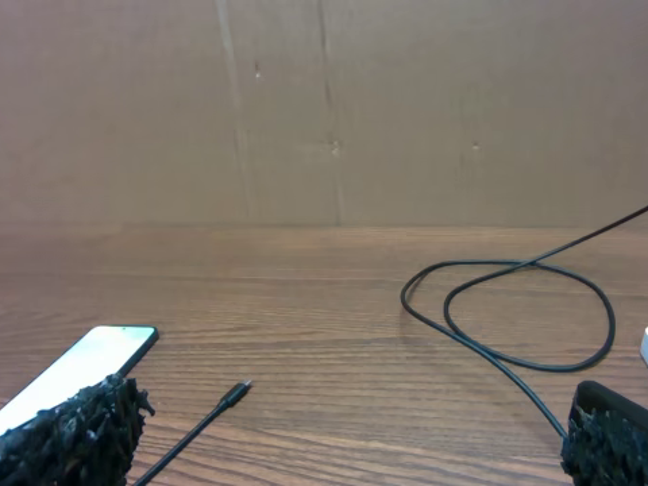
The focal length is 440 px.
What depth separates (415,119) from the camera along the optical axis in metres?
0.560

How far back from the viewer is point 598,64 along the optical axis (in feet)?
1.559

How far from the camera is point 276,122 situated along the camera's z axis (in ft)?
2.012

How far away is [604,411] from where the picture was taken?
7.9 centimetres

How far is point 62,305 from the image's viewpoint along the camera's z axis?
0.532 m

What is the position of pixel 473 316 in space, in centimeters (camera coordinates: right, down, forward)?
(14.4, 7.1, 41.0)

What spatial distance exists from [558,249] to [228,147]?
18.41 inches

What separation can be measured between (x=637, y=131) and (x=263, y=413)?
0.519 meters

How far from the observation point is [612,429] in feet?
0.250

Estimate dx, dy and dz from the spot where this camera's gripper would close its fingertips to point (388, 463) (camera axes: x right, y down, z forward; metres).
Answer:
(0.035, 0.110, 0.189)

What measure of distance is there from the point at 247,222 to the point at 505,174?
15.18 inches

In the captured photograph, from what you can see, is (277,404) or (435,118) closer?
(277,404)

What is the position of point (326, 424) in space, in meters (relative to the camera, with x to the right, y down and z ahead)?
(0.002, 0.132, 0.320)

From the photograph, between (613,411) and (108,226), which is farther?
(108,226)

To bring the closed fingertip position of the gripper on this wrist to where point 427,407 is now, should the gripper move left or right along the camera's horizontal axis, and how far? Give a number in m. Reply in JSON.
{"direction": "right", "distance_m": 0.070}

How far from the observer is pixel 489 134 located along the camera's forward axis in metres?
0.541

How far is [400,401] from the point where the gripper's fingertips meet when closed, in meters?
0.255

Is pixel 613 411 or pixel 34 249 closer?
pixel 613 411

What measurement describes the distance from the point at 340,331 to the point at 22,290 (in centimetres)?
42.9

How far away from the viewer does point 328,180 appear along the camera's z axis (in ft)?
2.062

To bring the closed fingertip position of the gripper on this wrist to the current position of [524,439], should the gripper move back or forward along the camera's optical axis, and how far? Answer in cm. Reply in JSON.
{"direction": "forward", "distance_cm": 18.9}

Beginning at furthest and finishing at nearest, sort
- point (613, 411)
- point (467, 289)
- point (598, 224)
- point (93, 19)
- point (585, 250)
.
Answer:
point (93, 19) > point (598, 224) > point (585, 250) > point (467, 289) > point (613, 411)

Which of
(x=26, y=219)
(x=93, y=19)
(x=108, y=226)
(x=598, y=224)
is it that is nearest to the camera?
(x=598, y=224)

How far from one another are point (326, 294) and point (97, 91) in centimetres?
47.6

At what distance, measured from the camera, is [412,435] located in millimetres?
300

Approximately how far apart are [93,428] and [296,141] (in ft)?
1.850

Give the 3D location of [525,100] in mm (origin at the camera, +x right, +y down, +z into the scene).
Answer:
(246, -173, 512)
